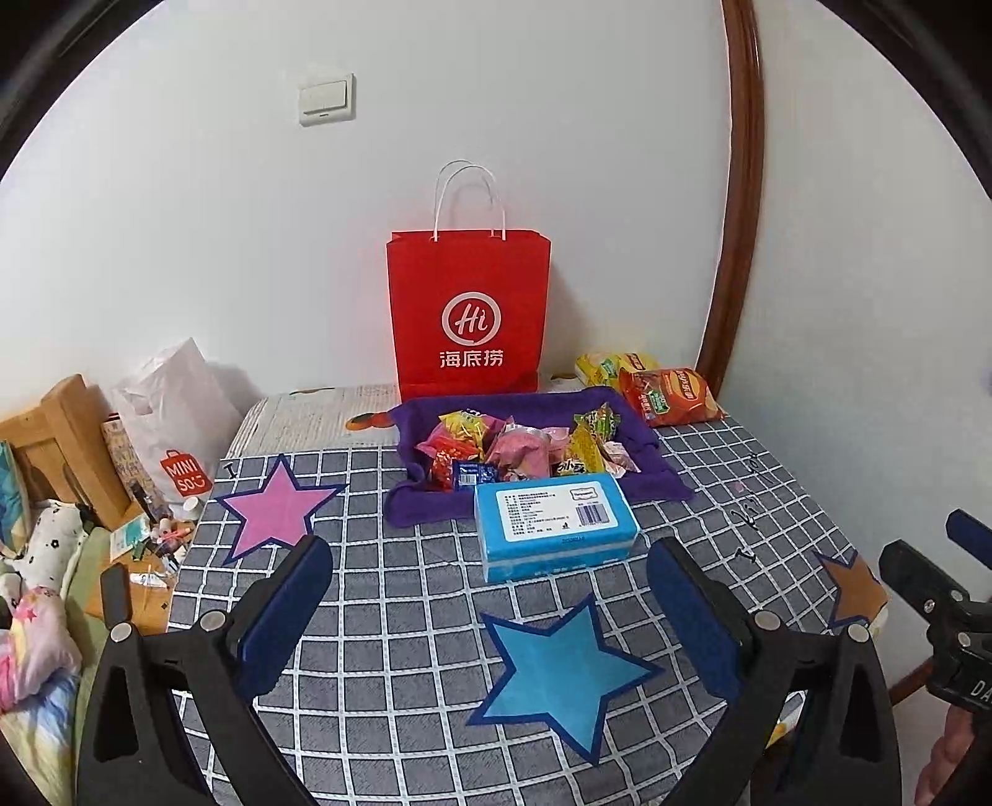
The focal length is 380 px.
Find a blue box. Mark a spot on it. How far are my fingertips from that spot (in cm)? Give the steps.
Where the fingertips would meet: at (488, 529), depth ≈ 13.1 cm
Blue box: at (542, 527), depth ≈ 35.2 cm
Forward = object depth − fingertip depth = 35.2 − 13.1 = 22.1 cm
Right of the fingertips ≈ 5.2 cm
Down from the fingertips ≈ 5.7 cm
Total distance = √(forward² + right² + down²) = √(22.1² + 5.2² + 5.7²) = 23.4 cm
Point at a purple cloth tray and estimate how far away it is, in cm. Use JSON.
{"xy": [408, 504], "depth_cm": 41.0}
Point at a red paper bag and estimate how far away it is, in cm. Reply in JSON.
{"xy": [466, 292], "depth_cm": 50.4}
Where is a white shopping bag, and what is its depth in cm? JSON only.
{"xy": [180, 423], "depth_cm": 46.8}
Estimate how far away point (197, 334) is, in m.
0.54
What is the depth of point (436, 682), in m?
0.27
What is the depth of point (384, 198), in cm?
50.0
